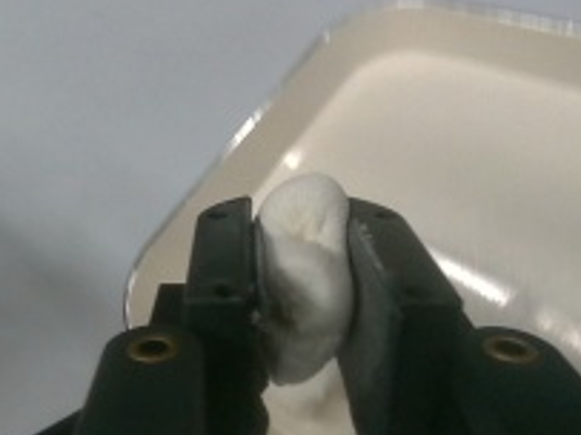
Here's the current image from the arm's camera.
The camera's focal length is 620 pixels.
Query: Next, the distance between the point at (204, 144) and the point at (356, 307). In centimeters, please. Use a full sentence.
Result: The distance separating the point at (204, 144) and the point at (356, 307) is roughly 15.9 cm.
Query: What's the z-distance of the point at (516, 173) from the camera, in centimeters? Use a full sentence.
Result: Along the camera's viewing axis, the point at (516, 173) is 19.0 cm out.
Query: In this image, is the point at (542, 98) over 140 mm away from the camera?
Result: Yes
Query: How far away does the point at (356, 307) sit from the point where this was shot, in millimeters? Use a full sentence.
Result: The camera sees the point at (356, 307) at a depth of 93 mm.
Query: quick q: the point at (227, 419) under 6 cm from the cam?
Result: No
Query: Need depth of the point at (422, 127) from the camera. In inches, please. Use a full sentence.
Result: In this image, the depth of the point at (422, 127) is roughly 8.3 in.
